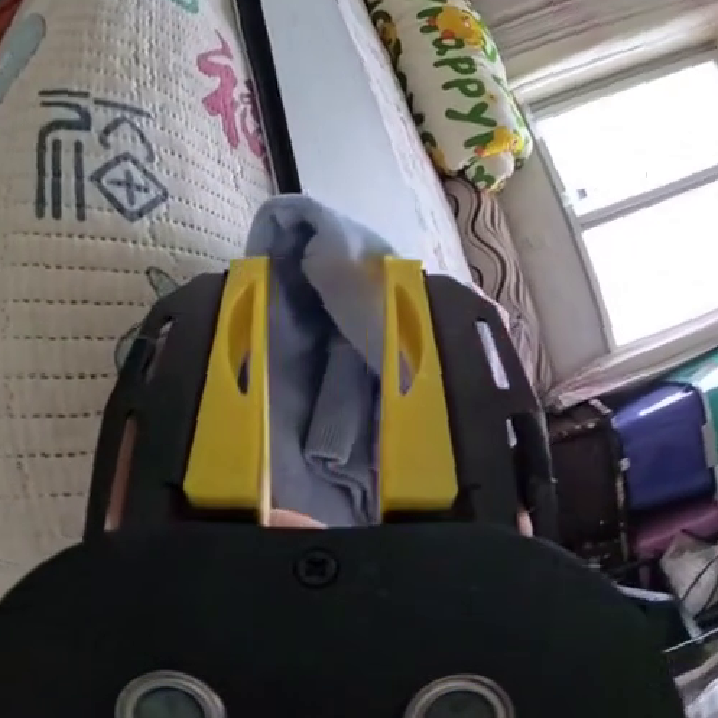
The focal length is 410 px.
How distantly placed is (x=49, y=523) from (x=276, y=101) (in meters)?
0.314

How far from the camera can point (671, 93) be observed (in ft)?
5.626

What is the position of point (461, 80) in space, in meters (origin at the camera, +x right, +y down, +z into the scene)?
(0.450, -1.102, 1.358)

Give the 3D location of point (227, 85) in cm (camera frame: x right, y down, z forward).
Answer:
(-9.3, -18.9, 23.1)

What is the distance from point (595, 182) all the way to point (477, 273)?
1.082 metres

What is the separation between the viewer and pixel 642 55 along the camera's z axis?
1639 mm

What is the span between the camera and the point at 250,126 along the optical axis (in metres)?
0.250

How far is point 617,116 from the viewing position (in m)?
1.864

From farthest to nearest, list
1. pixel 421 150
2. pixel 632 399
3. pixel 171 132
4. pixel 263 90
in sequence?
pixel 632 399
pixel 421 150
pixel 263 90
pixel 171 132

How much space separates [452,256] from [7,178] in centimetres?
112.5

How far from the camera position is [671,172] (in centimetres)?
178.0

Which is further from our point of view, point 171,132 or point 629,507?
point 629,507

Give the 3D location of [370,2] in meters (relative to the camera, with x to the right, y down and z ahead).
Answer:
(0.084, -1.537, 1.312)

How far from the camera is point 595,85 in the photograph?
1853mm

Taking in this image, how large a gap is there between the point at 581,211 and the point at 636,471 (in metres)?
1.425

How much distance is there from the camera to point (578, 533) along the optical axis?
4.311 ft

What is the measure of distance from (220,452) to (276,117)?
0.944 ft

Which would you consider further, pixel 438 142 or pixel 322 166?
pixel 438 142

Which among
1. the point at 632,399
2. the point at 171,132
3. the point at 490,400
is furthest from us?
the point at 632,399

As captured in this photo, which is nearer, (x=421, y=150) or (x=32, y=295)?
(x=32, y=295)

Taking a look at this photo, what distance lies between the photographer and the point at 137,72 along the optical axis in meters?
0.158

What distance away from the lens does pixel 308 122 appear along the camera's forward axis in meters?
0.318
